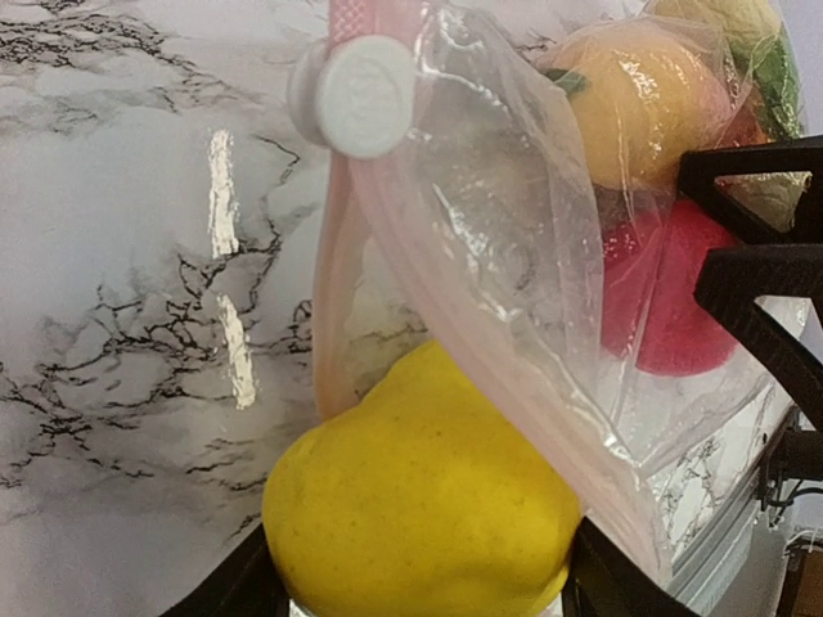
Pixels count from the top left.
Q1. Tell me the horizontal and vertical moves to align the end effector with the yellow fruit at 652,103. A rough figure will do.
A1. 8 centimeters right, then 11 centimeters up.

Q2. how far forward must the claw go to be level with the yellow fruit at 652,103
A rough figure will do.
A2. 9 centimeters.

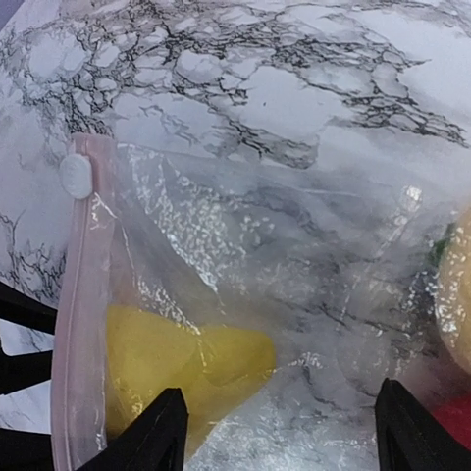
Q3. how far forward must the claw go to be level with the bag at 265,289
A rough figure will do.
A3. 7 centimeters.

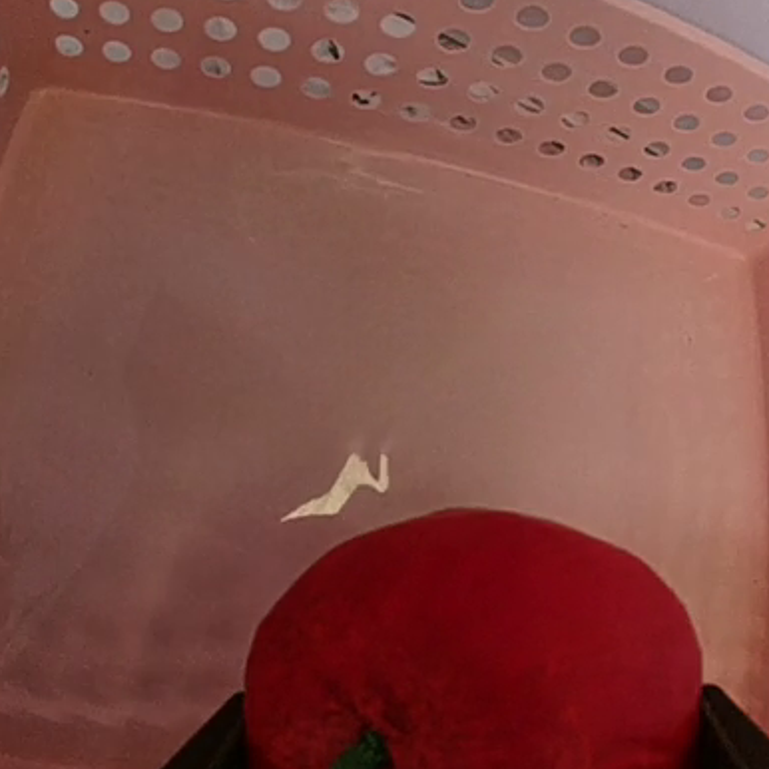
Q4. how far forward must the claw go to be level with the pink basket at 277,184
A rough figure will do.
A4. 13 centimeters.

